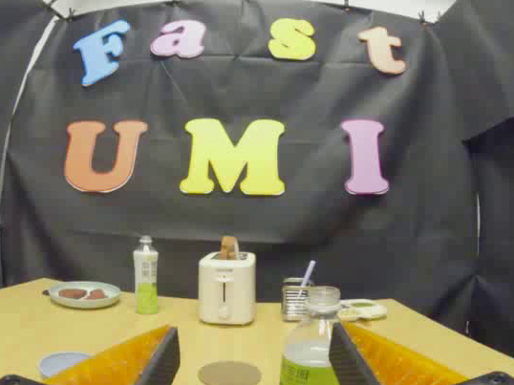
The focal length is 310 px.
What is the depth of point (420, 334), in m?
0.521
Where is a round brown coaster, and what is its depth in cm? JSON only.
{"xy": [229, 374], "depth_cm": 38.9}
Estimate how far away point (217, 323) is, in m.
0.634
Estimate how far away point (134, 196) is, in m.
0.976
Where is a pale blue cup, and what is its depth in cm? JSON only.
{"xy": [62, 361], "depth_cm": 24.0}
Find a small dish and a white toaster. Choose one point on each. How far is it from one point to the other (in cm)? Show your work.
Small dish: at (363, 309), depth: about 69.3 cm
White toaster: at (226, 290), depth: about 64.0 cm
Difference in the image plane: about 34.0 cm
Depth difference = 69.3 - 64.0 = 5.3 cm
Straight-line distance = sqrt(difference in the image plane^2 + depth difference^2) = sqrt(34.0^2 + 5.3^2) = 34.4 cm
